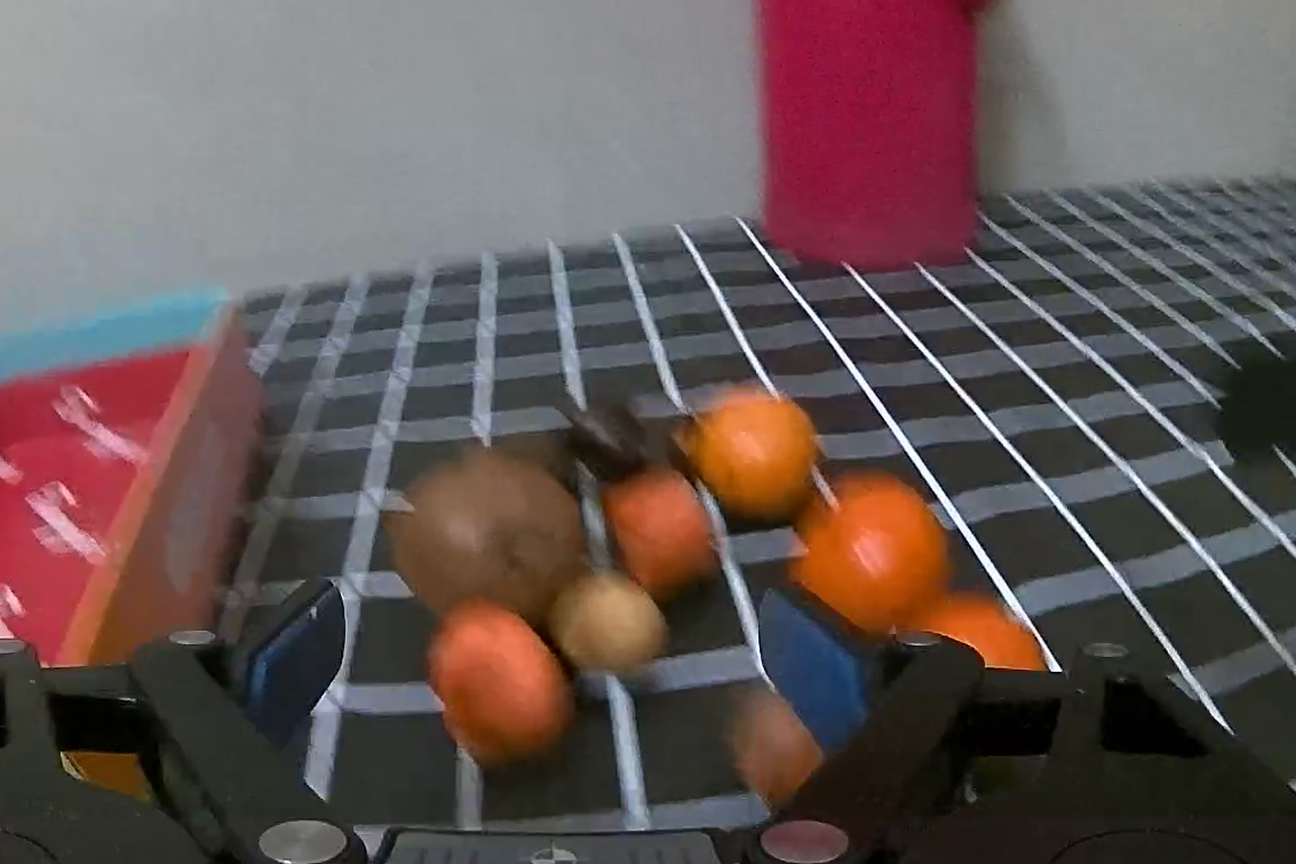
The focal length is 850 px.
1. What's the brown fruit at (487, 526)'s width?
4.7 cm
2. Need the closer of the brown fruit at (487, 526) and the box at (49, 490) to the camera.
The brown fruit
